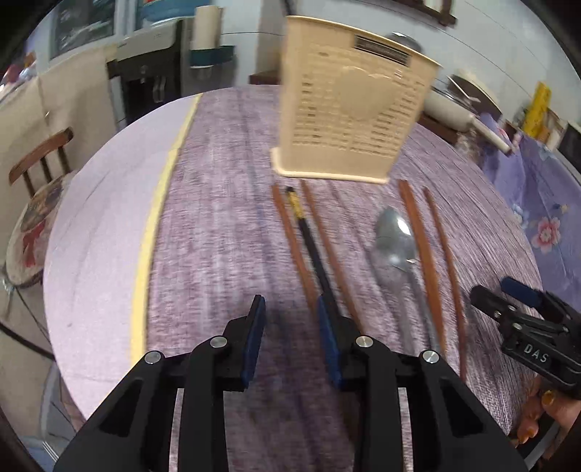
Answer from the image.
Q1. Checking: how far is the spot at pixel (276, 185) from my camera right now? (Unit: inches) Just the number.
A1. 8.0

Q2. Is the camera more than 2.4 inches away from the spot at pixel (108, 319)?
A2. Yes

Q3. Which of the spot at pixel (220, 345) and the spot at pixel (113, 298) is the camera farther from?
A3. spot at pixel (113, 298)

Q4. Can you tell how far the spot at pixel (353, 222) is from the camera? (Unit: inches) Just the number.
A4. 7.3

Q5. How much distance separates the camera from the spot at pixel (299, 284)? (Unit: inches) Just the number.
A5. 5.6

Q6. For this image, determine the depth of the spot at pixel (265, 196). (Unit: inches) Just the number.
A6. 7.6

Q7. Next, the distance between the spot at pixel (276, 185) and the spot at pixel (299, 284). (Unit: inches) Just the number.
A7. 4.0

